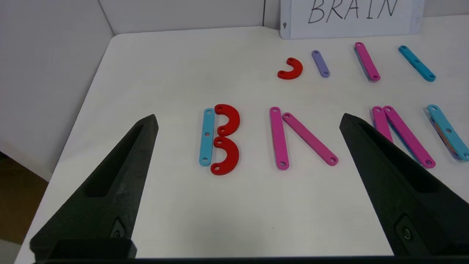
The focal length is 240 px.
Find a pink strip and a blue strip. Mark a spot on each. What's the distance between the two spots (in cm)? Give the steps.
Pink strip: at (311, 140), depth ≈ 39.2 cm
Blue strip: at (209, 112), depth ≈ 43.0 cm
Offset in the image plane ≈ 18.1 cm
Depth offset = 43.0 - 39.2 = 3.8 cm
Total distance = √(offset in the image plane² + depth offset²) = √(18.1² + 3.8²) = 18.5 cm
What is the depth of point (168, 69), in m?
0.521
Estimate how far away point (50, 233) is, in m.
0.064
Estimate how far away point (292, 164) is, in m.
0.376
